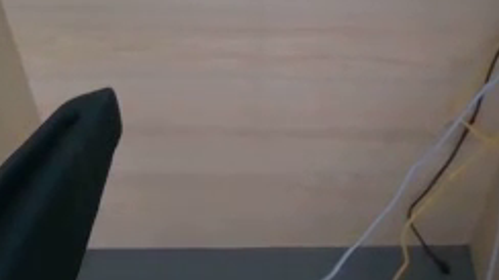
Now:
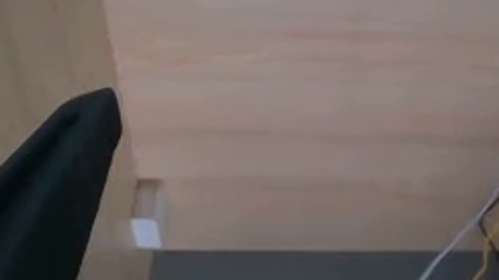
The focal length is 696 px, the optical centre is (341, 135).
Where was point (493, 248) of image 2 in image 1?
[422, 242]
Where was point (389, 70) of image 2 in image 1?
[295, 63]
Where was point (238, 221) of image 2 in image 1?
[163, 218]
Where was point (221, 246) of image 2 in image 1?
[149, 242]
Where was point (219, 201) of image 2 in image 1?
[141, 197]
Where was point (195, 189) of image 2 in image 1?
[115, 185]
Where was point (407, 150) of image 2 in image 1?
[325, 144]
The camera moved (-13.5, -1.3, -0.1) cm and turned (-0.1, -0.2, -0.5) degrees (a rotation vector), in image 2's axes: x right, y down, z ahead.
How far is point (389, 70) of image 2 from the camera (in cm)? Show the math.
Same point in image 1: (295, 63)
Lens distortion: small
Without the rotation = (295, 63) rotated by (0.1, 0.2, 0.5) degrees = (298, 61)
Disparity in x = 298 - 389 = -91 px
Pixels from centre = 298 - 341 = -43 px
Depth = (focal length * move right - pixels from centre * move ahead) / disparity = (696 * (-13.5) - (-43) * (-0.1)) / (-91) = (-9396 - 4.3) / (-91) = -9400.3 / (-91) = 103.3 cm
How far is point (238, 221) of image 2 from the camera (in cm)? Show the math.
Same point in image 1: (163, 218)
Lens distortion: small
Without the rotation = (163, 218) rotated by (0.1, 0.2, 0.5) degrees = (165, 215)
Disparity in x = 165 - 238 = -73 px
Pixels from centre = 165 - 341 = -176 px
Depth = (focal length * move right - pixels from centre * move ahead) / disparity = (696 * (-13.5) - (-176) * (-0.1)) / (-73) = (-9396 - 17.6) / (-73) = -9413.6 / (-73) = 129.0 cm
